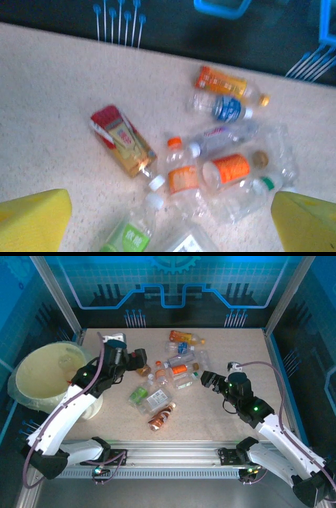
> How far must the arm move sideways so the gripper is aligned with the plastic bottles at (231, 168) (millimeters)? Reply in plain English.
The left/right displacement of the plastic bottles at (231, 168) relative to the tool tip is 118 mm right.
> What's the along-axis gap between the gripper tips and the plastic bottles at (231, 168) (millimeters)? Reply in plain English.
The forward distance from the fingertips along the approach axis to the plastic bottles at (231, 168) is 251 mm.
